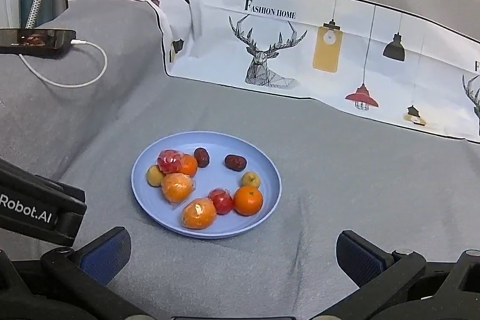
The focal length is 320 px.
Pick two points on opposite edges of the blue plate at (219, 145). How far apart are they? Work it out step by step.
Real size ≈ 19.6 cm
Edge pixels: (131, 185), (281, 185)
Apparent size = 281 - 131 = 150 px
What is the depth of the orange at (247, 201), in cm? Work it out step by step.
Real size ≈ 3.7 cm
Edge pixels: (233, 201), (263, 201)
Apparent size = 263 - 233 = 30 px
Depth = focal length * real size / apparent size = 320 * 3.7 / 30 = 39.5 cm
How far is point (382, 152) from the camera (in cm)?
54.6
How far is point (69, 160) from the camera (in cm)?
41.4
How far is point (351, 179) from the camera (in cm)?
47.9
